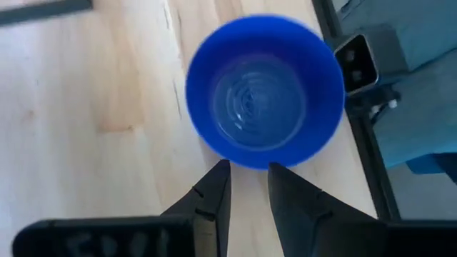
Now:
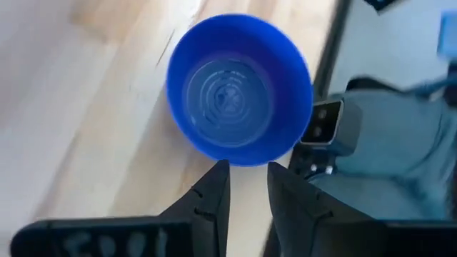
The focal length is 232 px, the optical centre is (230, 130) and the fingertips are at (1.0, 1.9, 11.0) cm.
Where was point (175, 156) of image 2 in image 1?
[243, 181]
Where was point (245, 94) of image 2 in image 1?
[270, 90]
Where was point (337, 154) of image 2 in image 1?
[391, 83]
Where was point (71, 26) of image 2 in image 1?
[102, 136]
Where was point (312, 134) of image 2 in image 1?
[352, 80]
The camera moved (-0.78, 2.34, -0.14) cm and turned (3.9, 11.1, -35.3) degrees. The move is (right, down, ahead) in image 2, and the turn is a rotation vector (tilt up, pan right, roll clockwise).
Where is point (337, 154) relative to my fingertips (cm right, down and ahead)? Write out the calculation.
In image 1: (391, 83)
Lens distortion: small
With the camera's turn undone = (391, 83) rotated by (-3.9, -11.1, 35.3) degrees = (327, 181)
Shift in y = 181 - 154 = 27 px
Pixels from centre = 181 - 130 = 51 px
Depth = (focal length * move down - pixels from centre * move ahead) / shift = (232 * 2.34 - 51 * (-0.14)) / 27 = (542.88 - (-7.14)) / 27 = 550.02 / 27 = 20.4 cm
Right of the camera = (x - centre x) * depth / focal length = (337 - 230) * 20.4 / 232 = 9.4 cm
Down from the camera = (y - centre y) * depth / focal length = (154 - 130) * 20.4 / 232 = 2.1 cm
Offset = (right, down, depth) - fingertips = (9.4, 2.1, 20.4) - (1.0, 1.9, 11.0) = (8.4, 0.2, 9.4) cm
Is that point where the fingertips would close? no
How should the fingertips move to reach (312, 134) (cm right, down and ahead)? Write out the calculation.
In image 1: (352, 80)
Lens distortion: small
With the camera's turn undone = (352, 80) rotated by (-3.9, -11.1, 35.3) degrees = (303, 159)
Shift in y = 159 - 134 = 25 px
Pixels from centre = 159 - 130 = 29 px
Depth = (focal length * move down - pixels from centre * move ahead) / shift = (232 * 2.34 - 29 * (-0.14)) / 25 = (542.88 - (-4.06)) / 25 = 546.94 / 25 = 21.9 cm
Right of the camera = (x - centre x) * depth / focal length = (312 - 230) * 21.9 / 232 = 7.7 cm
Down from the camera = (y - centre y) * depth / focal length = (134 - 130) * 21.9 / 232 = 0.4 cm
Offset = (right, down, depth) - fingertips = (7.7, 0.4, 21.9) - (1.0, 1.9, 11.0) = (6.7, -1.5, 10.9) cm
Is that point where the fingertips would close? no
